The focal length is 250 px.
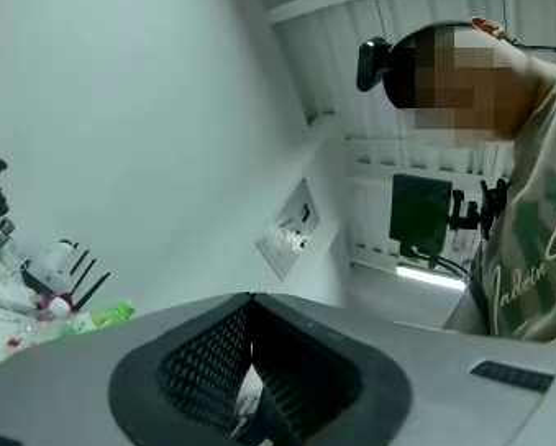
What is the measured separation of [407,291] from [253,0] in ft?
12.45

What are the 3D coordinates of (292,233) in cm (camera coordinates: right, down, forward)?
(10.2, 7.5, 173.0)

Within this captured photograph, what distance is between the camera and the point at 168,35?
89.6 cm

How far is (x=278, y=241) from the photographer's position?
1.62 meters

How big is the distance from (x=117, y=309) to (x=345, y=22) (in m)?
1.90

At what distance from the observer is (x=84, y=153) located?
79.6cm

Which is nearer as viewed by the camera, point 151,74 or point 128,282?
point 151,74

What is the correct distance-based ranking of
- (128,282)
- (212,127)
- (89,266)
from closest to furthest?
1. (89,266)
2. (128,282)
3. (212,127)

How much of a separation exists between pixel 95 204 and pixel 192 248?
0.57 metres

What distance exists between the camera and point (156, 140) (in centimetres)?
102.9

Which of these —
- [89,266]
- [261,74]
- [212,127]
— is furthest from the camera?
[261,74]

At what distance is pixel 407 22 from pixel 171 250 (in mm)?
1911

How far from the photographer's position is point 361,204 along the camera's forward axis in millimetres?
2759

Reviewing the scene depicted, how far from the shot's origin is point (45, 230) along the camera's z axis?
29.37 inches

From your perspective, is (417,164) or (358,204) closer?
(417,164)

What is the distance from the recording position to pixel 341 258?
131.32 inches

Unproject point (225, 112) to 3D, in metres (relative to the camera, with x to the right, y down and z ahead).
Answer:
(-0.294, -0.628, 1.291)

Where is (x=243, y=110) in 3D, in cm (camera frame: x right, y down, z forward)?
(-20.3, -68.3, 139.3)

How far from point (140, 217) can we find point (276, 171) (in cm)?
97.9

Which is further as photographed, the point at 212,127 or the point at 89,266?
the point at 212,127

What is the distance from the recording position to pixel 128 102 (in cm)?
87.4

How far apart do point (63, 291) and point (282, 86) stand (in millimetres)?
1756

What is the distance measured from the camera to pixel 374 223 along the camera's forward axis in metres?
2.92
